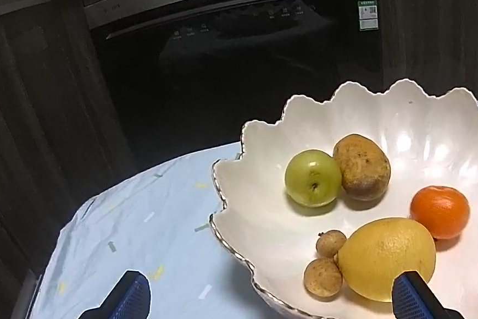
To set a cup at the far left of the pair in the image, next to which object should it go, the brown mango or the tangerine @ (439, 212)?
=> The brown mango
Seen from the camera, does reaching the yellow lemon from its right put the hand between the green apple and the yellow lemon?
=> No
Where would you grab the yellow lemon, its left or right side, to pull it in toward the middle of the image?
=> Left
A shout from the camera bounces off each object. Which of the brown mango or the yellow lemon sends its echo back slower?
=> The brown mango
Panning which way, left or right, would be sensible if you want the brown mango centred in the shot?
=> Right
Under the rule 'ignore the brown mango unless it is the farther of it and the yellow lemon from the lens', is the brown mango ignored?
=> No
